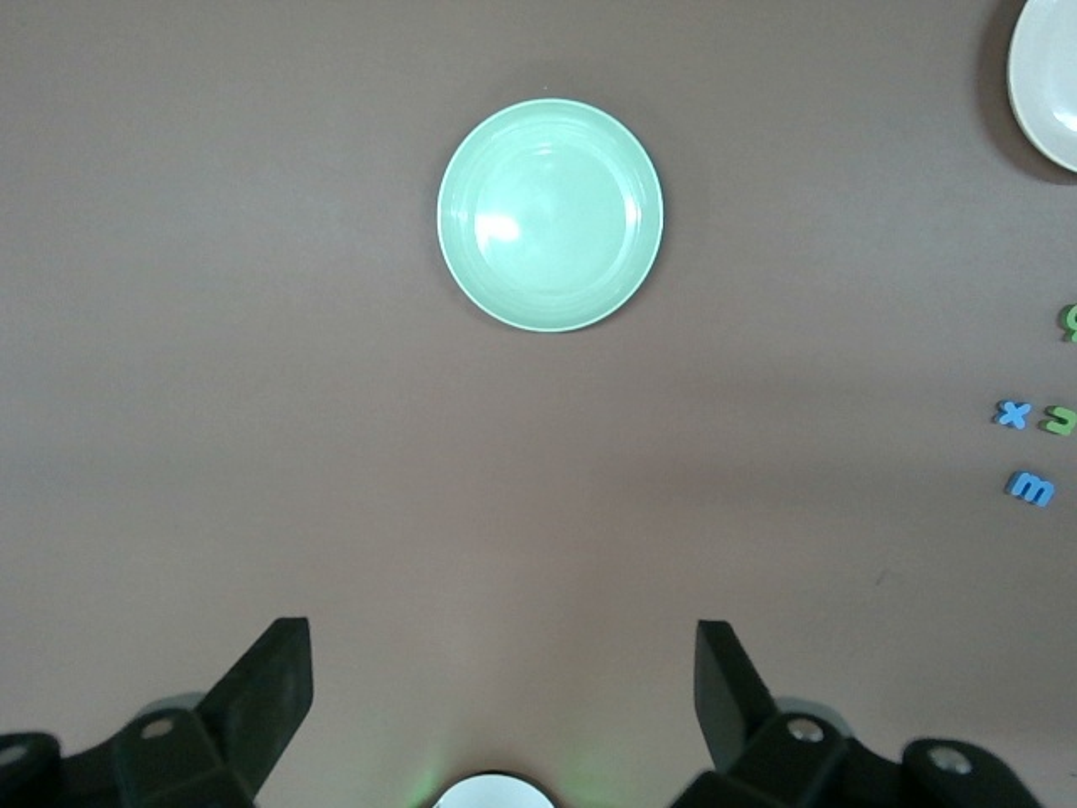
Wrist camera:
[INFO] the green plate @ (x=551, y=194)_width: 19.8 cm
